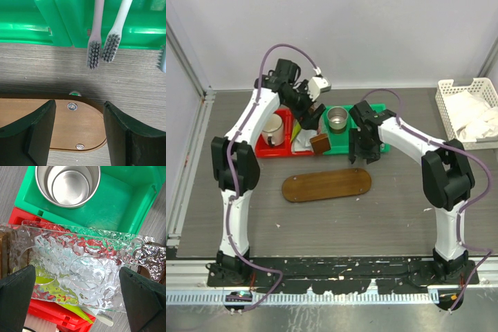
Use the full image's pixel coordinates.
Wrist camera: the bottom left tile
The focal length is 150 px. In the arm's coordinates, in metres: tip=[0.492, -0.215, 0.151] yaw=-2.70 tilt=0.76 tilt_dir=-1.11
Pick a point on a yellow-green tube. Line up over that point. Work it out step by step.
Yellow-green tube: at (81, 314)
Where the gripper would land: (76, 267)
Gap right in the picture ≈ 0.004 m
Gap up in the picture ≈ -0.080 m
Picture right, in the arm's axes = (cos(yaw), sin(yaw)) = (cos(-2.70), sin(-2.70)) = (-0.904, -0.427)
Picture up, in the arm's axes = (-sin(yaw), cos(yaw)) = (0.427, -0.904)
Move = gap right * picture right + gap up * picture up = 0.004 * (-0.904, -0.427) + (-0.080) * (0.427, -0.904) = (-0.038, 0.071) m
Goal = tip + move = (0.492, -0.215) + (-0.038, 0.071) = (0.454, -0.144) m
Distance to move = sqrt((-0.038)^2 + 0.071^2) = 0.081 m
Lined up to begin with (within 0.02 m)? 0.081 >= 0.02, so no
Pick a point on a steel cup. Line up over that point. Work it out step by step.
Steel cup: at (67, 183)
Where the gripper would land: (76, 267)
Gap right in the picture ≈ -0.020 m
Gap up in the picture ≈ 0.118 m
Picture right, in the arm's axes = (cos(yaw), sin(yaw)) = (cos(-2.70), sin(-2.70)) = (-0.904, -0.427)
Picture up, in the arm's axes = (-sin(yaw), cos(yaw)) = (0.427, -0.904)
Move = gap right * picture right + gap up * picture up = -0.020 * (-0.904, -0.427) + 0.118 * (0.427, -0.904) = (0.068, -0.098) m
Goal = tip + move = (0.492, -0.215) + (0.068, -0.098) = (0.560, -0.313) m
Distance to move = sqrt(0.068^2 + (-0.098)^2) = 0.119 m
Lined up to begin with (within 0.02 m)? 0.119 >= 0.02, so no
